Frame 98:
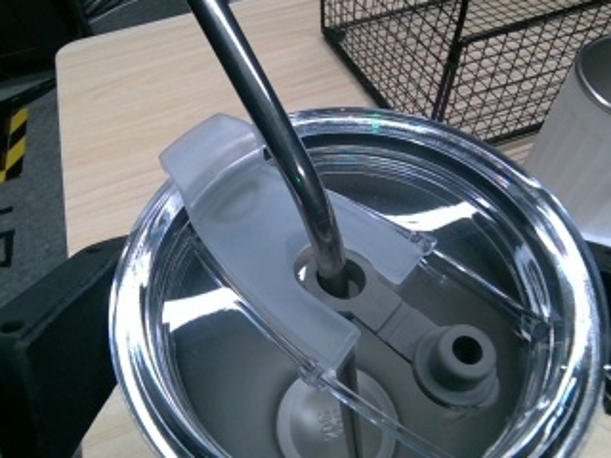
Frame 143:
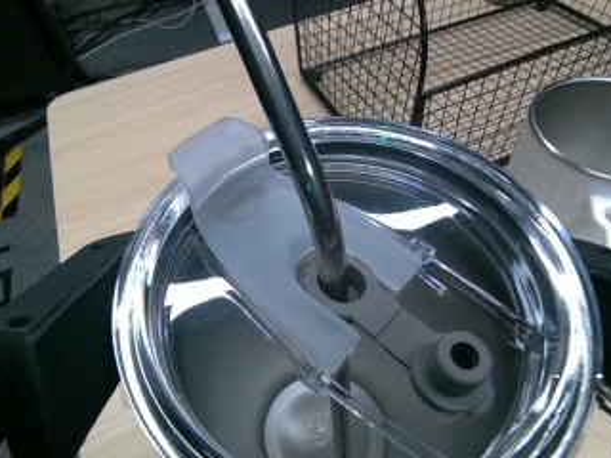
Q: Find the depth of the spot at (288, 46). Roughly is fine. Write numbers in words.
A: Four hundred eighty-two millimetres.
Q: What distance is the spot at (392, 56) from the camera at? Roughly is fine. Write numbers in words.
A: Four hundred forty-nine millimetres.
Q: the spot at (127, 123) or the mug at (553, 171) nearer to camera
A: The mug at (553, 171).
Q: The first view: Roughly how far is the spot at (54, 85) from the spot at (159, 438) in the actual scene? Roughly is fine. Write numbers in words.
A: One thousand seven hundred twenty-five millimetres.
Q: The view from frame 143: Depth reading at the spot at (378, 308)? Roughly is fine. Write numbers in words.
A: Seventy millimetres.
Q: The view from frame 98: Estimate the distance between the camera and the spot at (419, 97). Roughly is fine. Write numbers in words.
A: Three hundred fifty-one millimetres.
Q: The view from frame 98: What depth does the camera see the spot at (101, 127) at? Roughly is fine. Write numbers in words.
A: Three hundred fifty-six millimetres.
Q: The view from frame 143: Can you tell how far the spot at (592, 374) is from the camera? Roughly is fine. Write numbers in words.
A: Sixty-eight millimetres.
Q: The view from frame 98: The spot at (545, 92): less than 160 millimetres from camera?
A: No.
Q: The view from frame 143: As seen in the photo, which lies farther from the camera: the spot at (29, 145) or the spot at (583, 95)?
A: The spot at (29, 145).
